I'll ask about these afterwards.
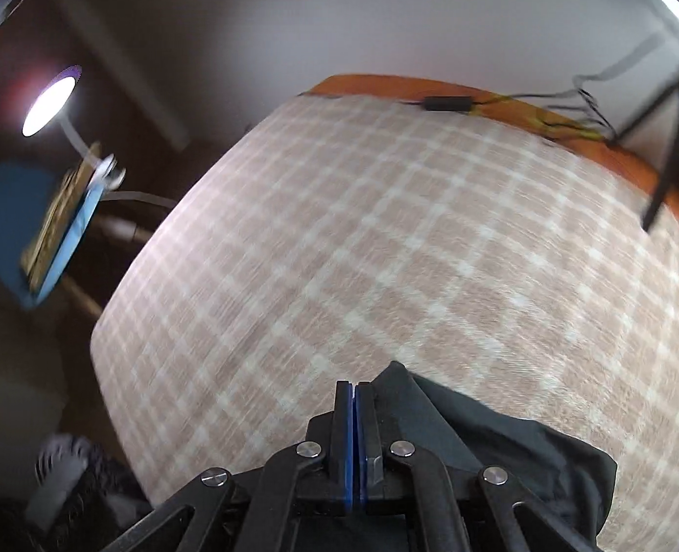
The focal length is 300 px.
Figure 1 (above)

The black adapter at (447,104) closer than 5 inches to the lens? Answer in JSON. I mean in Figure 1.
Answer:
{"answer": false}
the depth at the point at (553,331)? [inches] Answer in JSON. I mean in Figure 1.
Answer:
{"answer_in": 6.3}
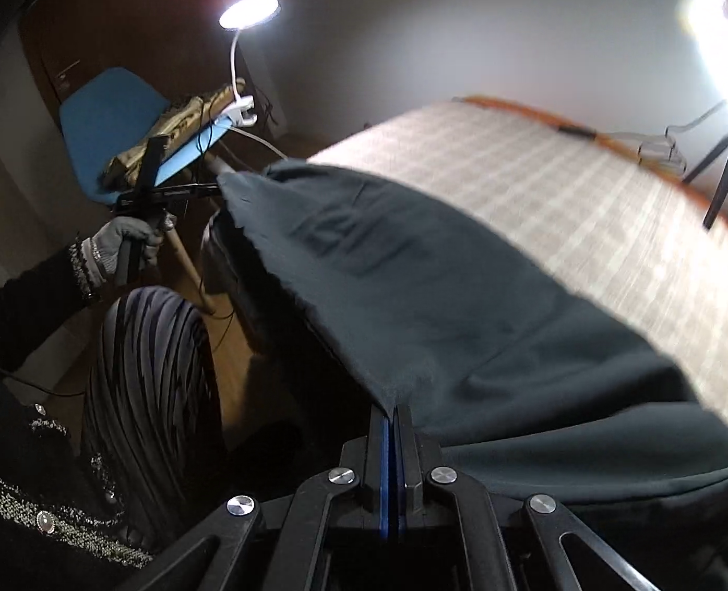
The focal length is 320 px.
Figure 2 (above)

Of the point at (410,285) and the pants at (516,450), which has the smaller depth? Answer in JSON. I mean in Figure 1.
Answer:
{"answer": "pants at (516,450)"}
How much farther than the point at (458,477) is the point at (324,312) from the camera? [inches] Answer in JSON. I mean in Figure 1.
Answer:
{"answer_in": 6.2}
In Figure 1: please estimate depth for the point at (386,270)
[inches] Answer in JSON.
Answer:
{"answer_in": 8.6}
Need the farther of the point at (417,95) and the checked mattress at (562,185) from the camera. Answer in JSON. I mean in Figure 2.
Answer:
{"answer": "point at (417,95)"}
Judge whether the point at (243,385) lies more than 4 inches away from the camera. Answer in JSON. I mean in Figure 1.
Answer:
{"answer": true}
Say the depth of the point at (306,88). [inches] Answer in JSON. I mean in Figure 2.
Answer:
{"answer_in": 48.6}
